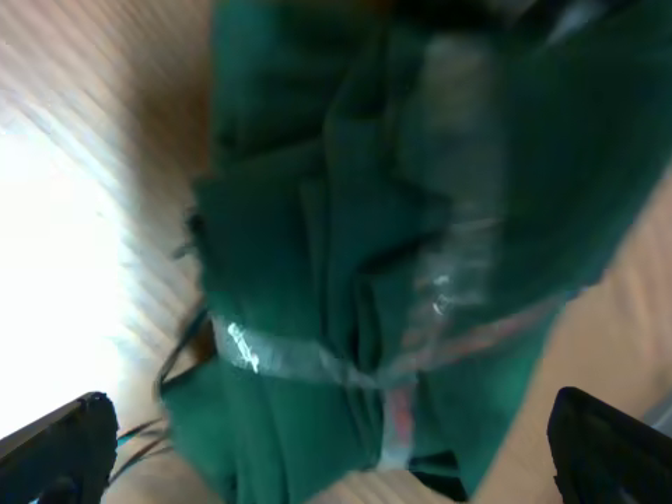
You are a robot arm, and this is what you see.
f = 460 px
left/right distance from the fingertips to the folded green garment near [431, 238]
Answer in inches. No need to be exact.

right by 1 inch

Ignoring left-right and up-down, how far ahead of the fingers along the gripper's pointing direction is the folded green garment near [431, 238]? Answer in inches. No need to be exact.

1 inch

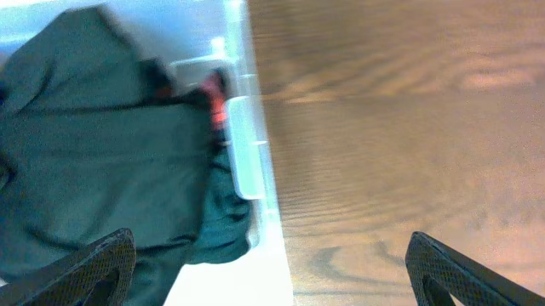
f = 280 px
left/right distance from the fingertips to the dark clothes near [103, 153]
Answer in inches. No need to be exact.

left by 5 inches

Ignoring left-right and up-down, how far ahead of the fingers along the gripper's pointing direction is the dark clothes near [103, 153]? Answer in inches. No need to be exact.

5 inches

